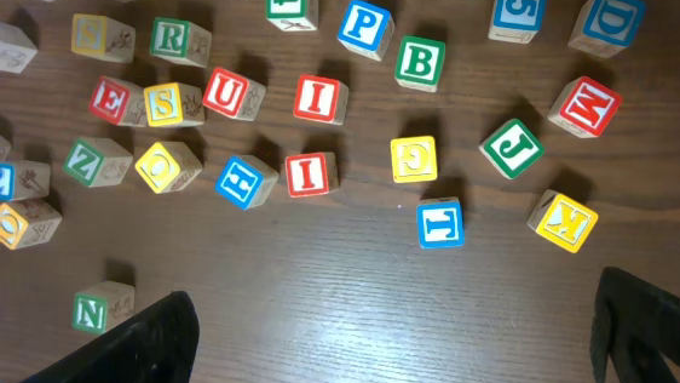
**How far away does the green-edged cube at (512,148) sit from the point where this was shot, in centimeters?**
That's 25.9 centimetres.

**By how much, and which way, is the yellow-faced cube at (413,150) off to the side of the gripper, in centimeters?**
1.9 centimetres to the right.

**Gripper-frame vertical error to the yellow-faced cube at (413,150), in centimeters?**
Move the gripper 3.0 centimetres down.

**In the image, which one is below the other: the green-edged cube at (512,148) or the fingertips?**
In the image, the fingertips are below the green-edged cube at (512,148).

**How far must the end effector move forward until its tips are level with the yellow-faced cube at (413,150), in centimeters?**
Around 17.9 centimetres to go.

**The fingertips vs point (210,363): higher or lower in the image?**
In the image, the fingertips appear higher than point (210,363).

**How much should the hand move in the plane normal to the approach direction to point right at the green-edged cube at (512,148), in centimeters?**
It's 8.4 centimetres to the right and 2.4 centimetres down.

